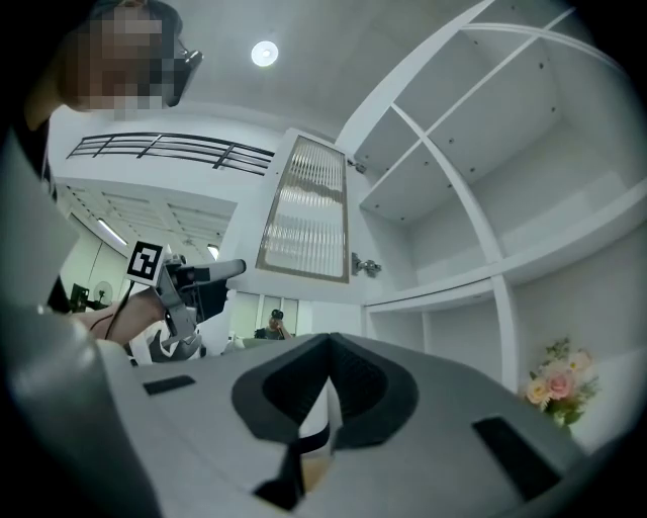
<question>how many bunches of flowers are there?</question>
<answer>one</answer>
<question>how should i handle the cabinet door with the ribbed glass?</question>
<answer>gently, by its frame</answer>
<question>Is the point at column 220, row 186 located more distant from the camera compared to the door at column 302, row 212? Write 1 for yes and 0 for no.</question>
<answer>1</answer>
<question>How far does the point at column 199, row 228 lie from the point of view of this shot?</question>
<answer>229.1 cm</answer>
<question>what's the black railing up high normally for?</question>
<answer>stopping people from falling</answer>
<question>Quick one: depth of the point at column 465, row 202?</question>
<answer>17.6 cm</answer>
